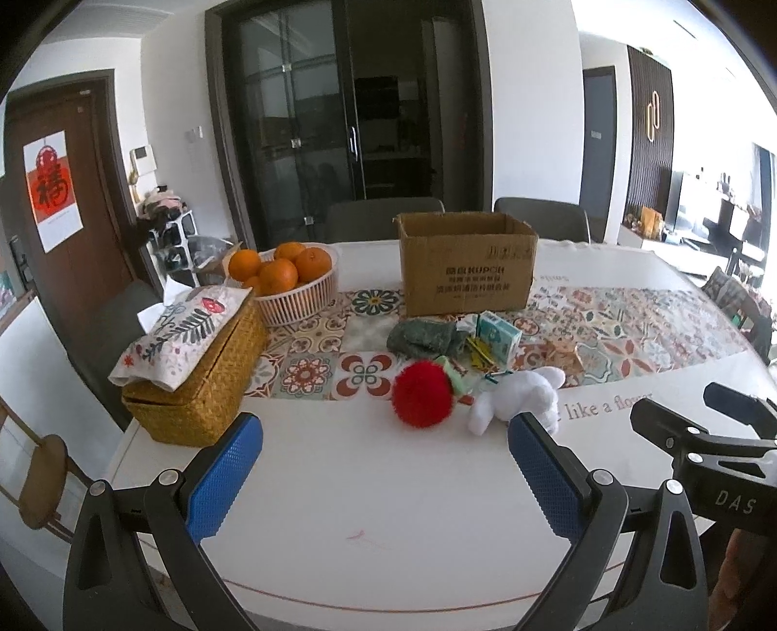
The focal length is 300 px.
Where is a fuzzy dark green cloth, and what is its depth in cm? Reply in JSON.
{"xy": [419, 338], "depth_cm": 44.6}
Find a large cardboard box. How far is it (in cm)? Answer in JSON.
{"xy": [462, 261], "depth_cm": 47.0}
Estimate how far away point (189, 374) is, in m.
0.322
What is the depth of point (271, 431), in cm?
36.4
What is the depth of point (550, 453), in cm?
7.8
